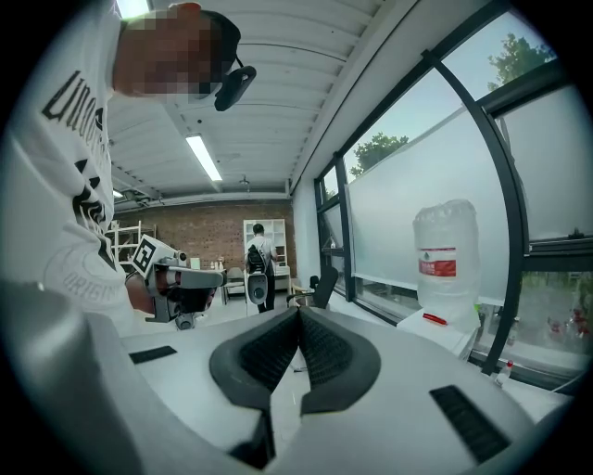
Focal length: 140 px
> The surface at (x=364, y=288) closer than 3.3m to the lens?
yes
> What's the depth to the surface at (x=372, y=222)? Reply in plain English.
Looks like 1.48m.
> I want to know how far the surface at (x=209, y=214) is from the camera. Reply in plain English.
It's roughly 3.26m from the lens.
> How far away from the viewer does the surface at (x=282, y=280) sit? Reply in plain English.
I'd say 3.32m.
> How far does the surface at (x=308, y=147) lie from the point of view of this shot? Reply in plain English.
Close to 2.02m.
